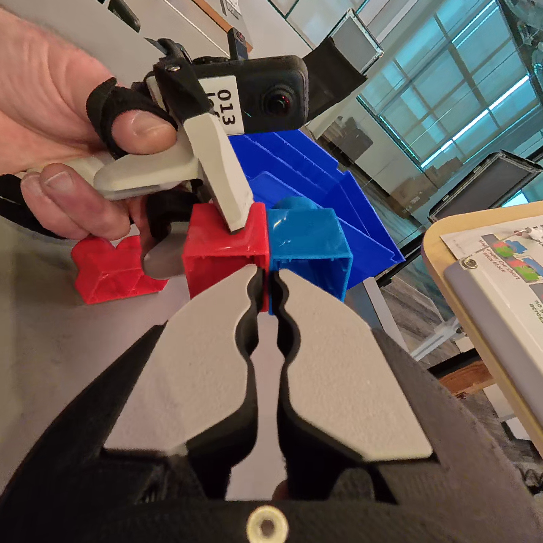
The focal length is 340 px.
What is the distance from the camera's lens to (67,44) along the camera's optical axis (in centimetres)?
16.8

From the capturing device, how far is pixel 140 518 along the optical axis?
49 millimetres

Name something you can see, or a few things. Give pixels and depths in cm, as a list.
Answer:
- red two-stud block [111, 271]: 21.5 cm

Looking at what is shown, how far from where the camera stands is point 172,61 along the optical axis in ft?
0.560

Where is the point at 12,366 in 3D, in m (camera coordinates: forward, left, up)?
(0.173, 0.135, -0.050)

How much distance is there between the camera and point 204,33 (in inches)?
51.86

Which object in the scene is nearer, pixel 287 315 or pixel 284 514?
pixel 284 514

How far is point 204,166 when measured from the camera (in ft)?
0.448

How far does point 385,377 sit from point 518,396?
0.658ft

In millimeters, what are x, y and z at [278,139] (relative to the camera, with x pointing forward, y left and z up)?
(521, -11, 194)

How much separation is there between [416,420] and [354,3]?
19.272 ft

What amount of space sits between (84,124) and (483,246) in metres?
0.313

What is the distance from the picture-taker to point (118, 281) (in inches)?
9.39

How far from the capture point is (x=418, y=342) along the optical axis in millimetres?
3071

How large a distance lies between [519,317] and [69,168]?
0.996 feet

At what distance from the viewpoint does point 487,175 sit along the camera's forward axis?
4.054 feet
